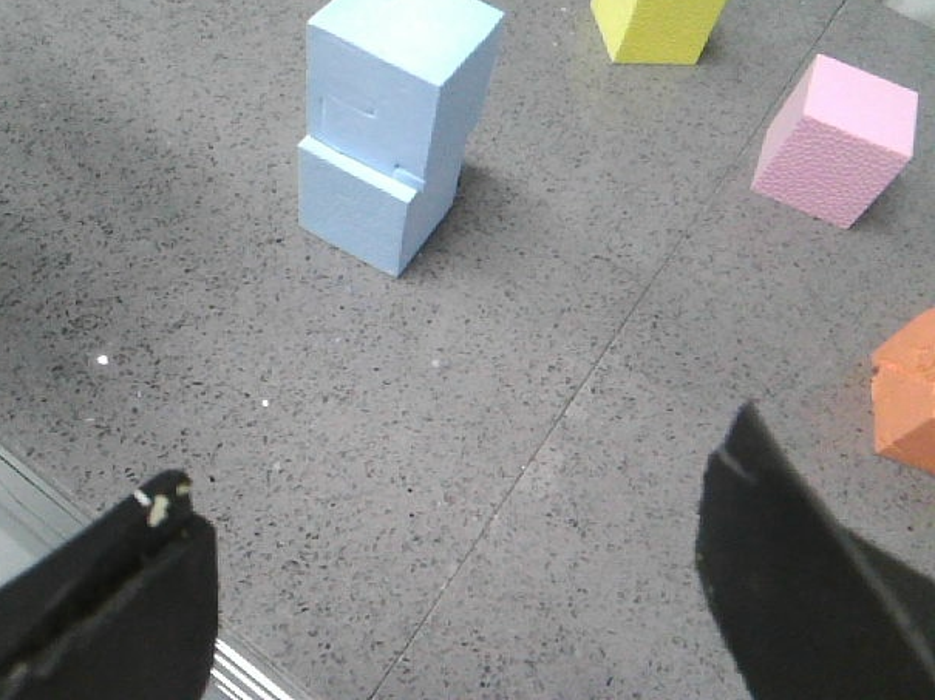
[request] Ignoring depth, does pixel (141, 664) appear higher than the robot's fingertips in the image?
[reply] no
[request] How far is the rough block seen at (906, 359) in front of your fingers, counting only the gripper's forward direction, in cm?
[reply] 24.0cm
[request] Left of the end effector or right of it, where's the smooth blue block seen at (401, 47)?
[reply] left
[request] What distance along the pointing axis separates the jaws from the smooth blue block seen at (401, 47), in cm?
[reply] 22.2cm
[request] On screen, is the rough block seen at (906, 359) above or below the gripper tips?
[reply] above
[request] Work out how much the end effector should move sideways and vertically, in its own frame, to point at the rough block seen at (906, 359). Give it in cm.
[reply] 22.0cm to the right, 7.9cm down
